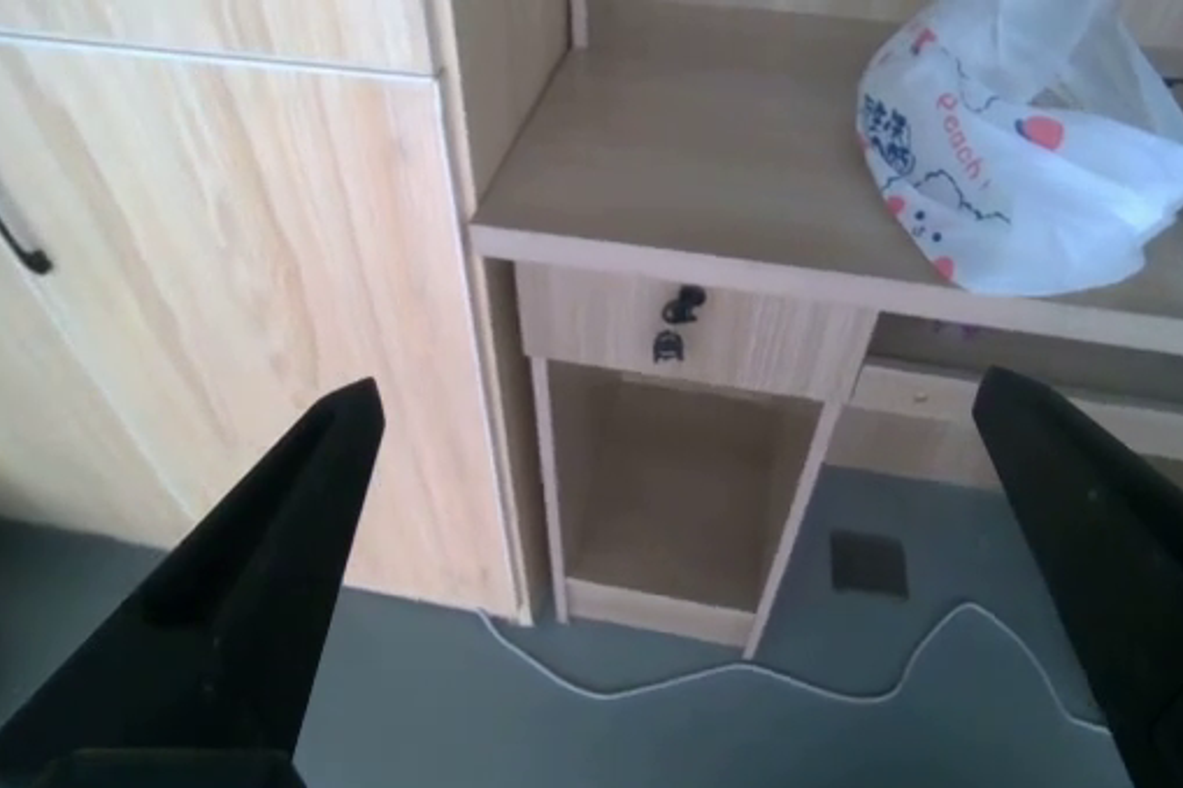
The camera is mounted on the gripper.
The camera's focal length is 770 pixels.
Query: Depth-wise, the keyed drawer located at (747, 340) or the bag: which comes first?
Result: The bag is closer.
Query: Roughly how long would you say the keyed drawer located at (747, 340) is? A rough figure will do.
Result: 28cm or so.
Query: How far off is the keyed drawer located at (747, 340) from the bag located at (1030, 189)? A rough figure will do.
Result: I'd say 22cm.
